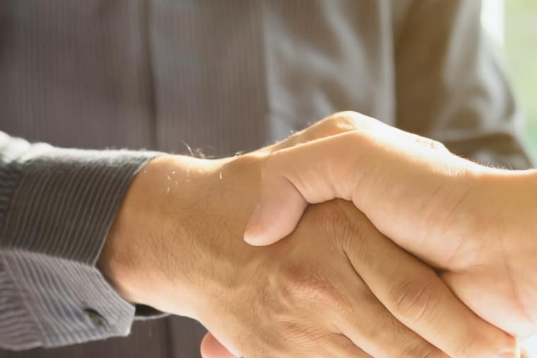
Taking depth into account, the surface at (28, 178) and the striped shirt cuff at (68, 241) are 36 millimeters apart.
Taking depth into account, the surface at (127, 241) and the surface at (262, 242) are 69 millimeters apart.
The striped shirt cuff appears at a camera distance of 672 millimeters.
